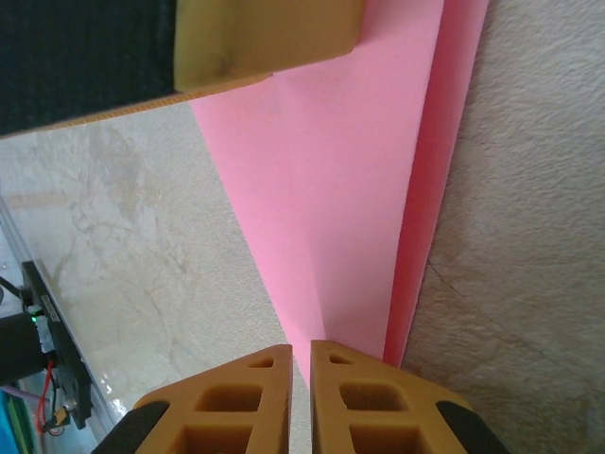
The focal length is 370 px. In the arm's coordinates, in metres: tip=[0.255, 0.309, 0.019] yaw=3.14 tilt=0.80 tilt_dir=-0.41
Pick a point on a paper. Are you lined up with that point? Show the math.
Paper: pixel (350, 189)
Spot straight below the gripper: (325, 346)
Gap right in the image ≈ 0.009 m
Gap up in the image ≈ 0.042 m
Image right, in the arm's axes = (cos(yaw), sin(yaw)) = (cos(3.14), sin(3.14)) = (-1.000, 0.002)
Image up, in the arm's axes = (-sin(yaw), cos(yaw)) = (-0.002, -1.000)
Move = gap right × image right + gap up × image up = 0.009 × (-1.000, 0.002) + 0.042 × (-0.002, -1.000) = (-0.009, -0.042) m
Goal = tip + move = (0.255, 0.309) + (-0.009, -0.042) = (0.246, 0.267) m
Distance to move = √((-0.009)² + (-0.042)²) = 0.043 m
Lined up (within 0.02 m)? 0.043 ≥ 0.02, so no
